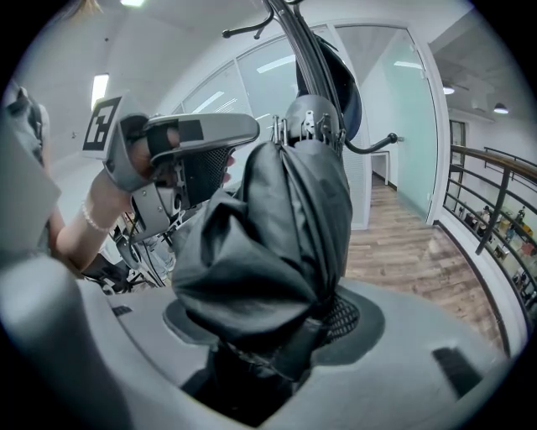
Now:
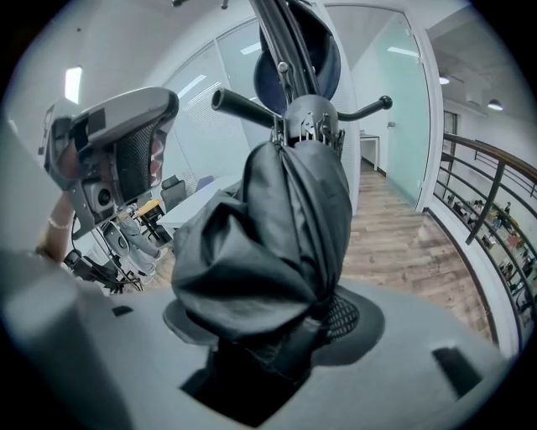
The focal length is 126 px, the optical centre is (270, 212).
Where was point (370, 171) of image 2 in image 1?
[381, 186]
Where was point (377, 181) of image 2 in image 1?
[388, 196]
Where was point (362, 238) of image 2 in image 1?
[374, 251]
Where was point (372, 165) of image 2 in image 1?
[383, 180]
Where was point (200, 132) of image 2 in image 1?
hidden
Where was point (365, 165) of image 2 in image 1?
[376, 179]
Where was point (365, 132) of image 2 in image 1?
hidden
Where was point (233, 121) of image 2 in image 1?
hidden
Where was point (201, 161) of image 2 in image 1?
hidden
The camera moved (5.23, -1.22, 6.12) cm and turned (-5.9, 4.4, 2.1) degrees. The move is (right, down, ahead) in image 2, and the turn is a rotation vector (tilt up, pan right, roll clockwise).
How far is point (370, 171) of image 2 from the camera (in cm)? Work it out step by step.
In image 1: (381, 186)
Lens distortion: too large to triangulate
Depth ≈ 209.7 cm
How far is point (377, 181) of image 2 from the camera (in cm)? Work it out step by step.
In image 1: (388, 196)
Lens distortion: too large to triangulate
Depth ≈ 176.3 cm
